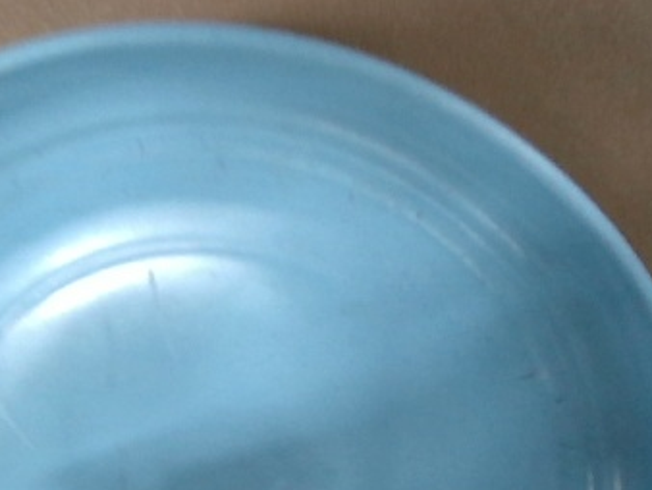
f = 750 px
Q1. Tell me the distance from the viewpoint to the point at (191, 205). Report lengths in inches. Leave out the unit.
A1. 5.8

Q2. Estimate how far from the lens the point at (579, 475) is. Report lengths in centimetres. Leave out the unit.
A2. 15.1

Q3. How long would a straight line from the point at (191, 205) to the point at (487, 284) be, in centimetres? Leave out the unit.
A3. 5.9

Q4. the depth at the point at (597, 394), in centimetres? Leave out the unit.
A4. 14.4

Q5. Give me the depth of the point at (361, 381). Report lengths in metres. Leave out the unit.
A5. 0.153

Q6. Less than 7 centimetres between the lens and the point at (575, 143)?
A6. No.

